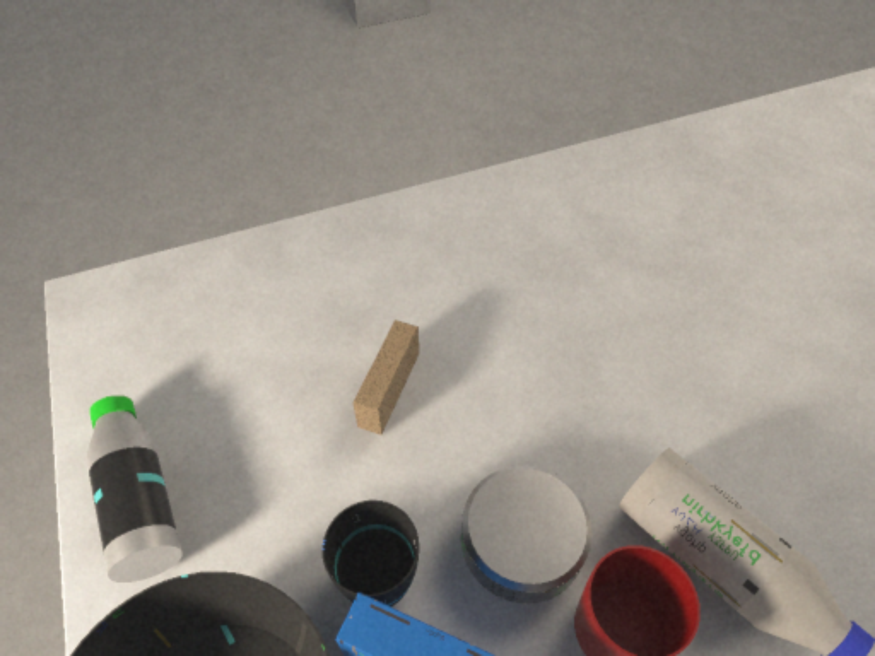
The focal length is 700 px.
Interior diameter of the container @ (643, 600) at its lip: 6.0 centimeters
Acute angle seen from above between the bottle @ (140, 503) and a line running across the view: 65°
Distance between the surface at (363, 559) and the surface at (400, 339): 16.2 centimeters
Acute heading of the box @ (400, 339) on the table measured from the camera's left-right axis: 70°
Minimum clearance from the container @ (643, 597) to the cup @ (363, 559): 9.9 centimeters
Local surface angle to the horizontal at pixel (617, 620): 0°
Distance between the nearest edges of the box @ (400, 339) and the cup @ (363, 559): 8.0 centimeters
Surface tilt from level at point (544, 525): 0°
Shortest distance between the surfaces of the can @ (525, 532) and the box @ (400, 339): 8.7 centimeters
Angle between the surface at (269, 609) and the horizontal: 75°
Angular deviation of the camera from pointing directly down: 36°
